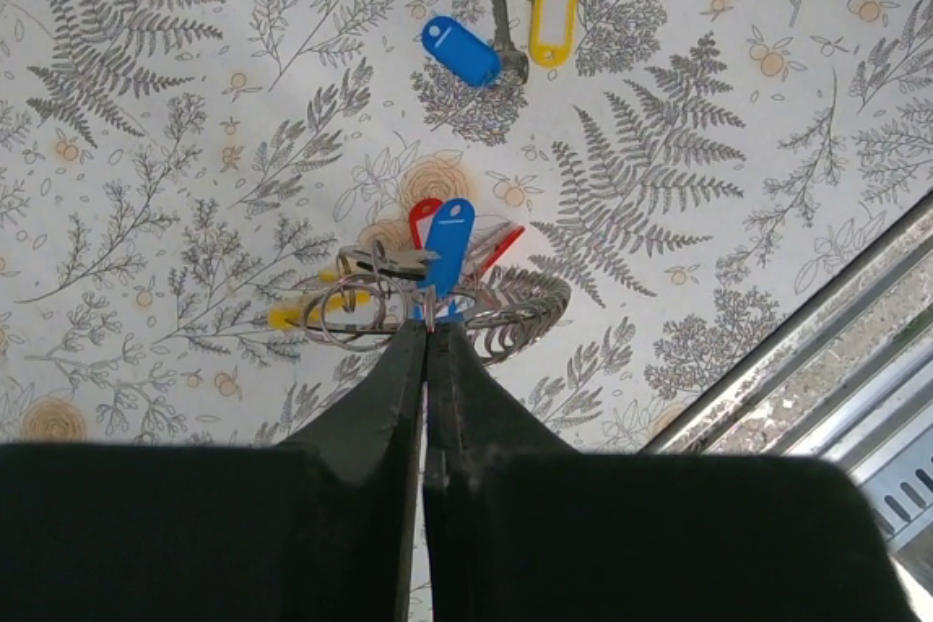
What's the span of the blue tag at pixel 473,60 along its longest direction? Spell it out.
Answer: five centimetres
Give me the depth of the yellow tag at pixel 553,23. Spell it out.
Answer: thirty-four centimetres
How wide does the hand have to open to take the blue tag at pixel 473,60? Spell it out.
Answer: two centimetres
